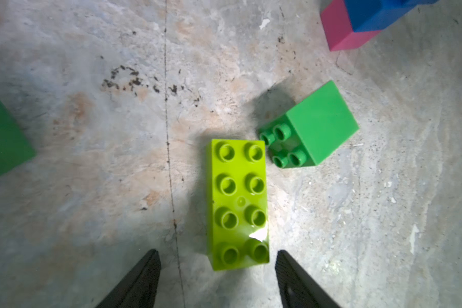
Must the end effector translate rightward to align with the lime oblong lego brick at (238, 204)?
yes
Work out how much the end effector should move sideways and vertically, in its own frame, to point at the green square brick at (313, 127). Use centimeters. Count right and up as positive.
5.3, 5.8
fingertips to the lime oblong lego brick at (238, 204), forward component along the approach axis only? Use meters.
0.010
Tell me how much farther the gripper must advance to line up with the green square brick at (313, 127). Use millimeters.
30
